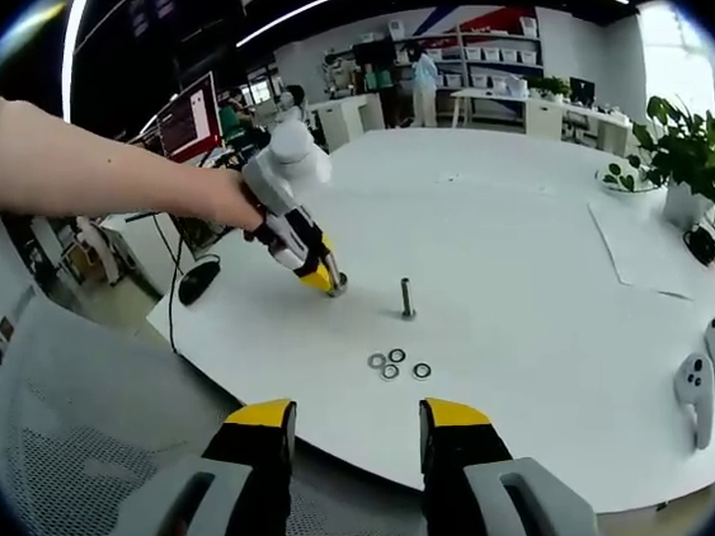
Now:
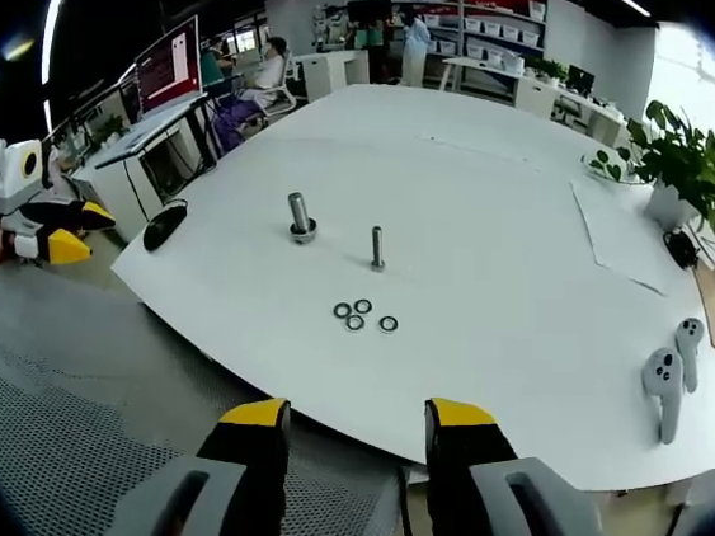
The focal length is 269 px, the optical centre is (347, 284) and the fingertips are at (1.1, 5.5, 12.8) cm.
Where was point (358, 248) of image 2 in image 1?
[389, 299]
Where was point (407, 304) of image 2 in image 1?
[438, 348]
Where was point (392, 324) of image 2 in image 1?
[426, 370]
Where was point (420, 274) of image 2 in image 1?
[450, 319]
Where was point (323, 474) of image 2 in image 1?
[358, 516]
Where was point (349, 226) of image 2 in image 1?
[379, 278]
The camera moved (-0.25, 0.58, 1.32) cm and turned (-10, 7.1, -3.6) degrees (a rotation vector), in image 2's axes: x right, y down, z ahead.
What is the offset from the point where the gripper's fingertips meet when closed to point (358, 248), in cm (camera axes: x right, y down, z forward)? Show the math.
Same point in image 1: (389, 299)
Lens distortion: small
Without the rotation = (389, 299) rotated by (10, -7.1, 3.6) degrees = (356, 254)
Disparity in y = 254 - 248 = 6 px, too small to triangulate
Depth by eye ≈ 33.4 cm
Right of the camera = (x - centre x) × depth / focal length = (358 - 347) × 33.4 / 269 = 1.4 cm
Down from the camera = (y - centre y) × depth / focal length = (248 - 284) × 33.4 / 269 = -4.5 cm
From the fingertips = (right, down, depth) - fingertips = (1.4, -4.5, 33.4) - (1.1, 5.5, 12.8) = (0.3, -10.0, 20.6) cm
Would the fingertips close on that exact spot? no
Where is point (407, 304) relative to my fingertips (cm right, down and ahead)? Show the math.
Same point in image 1: (438, 348)
Lens distortion: small
Without the rotation = (438, 348) rotated by (10, -7.1, 3.6) degrees = (398, 303)
Disparity in x = 398 - 407 = -9 px, too small to triangulate
Depth by eye ≈ 27.9 cm
Right of the camera = (x - centre x) × depth / focal length = (407 - 347) × 27.9 / 269 = 6.2 cm
Down from the camera = (y - centre y) × depth / focal length = (304 - 284) × 27.9 / 269 = 2.1 cm
From the fingertips = (right, down, depth) - fingertips = (6.2, 2.1, 27.9) - (1.1, 5.5, 12.8) = (5.1, -3.4, 15.1) cm
Would the fingertips close on that exact spot? no
